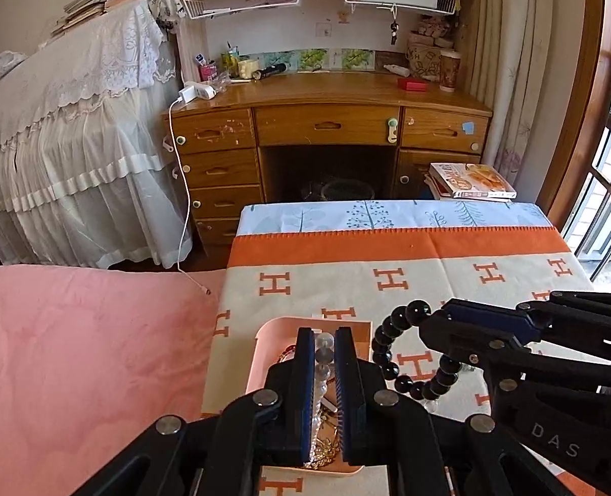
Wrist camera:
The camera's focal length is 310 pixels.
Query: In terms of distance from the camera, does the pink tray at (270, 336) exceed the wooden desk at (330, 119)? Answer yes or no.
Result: No
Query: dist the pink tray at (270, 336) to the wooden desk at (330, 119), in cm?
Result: Approximately 82.2 cm
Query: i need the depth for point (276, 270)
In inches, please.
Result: Approximately 18.9 in
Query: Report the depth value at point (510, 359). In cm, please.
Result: Approximately 9.6 cm
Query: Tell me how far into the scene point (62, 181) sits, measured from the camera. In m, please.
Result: Approximately 1.022 m
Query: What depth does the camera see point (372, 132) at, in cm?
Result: Approximately 99.2 cm
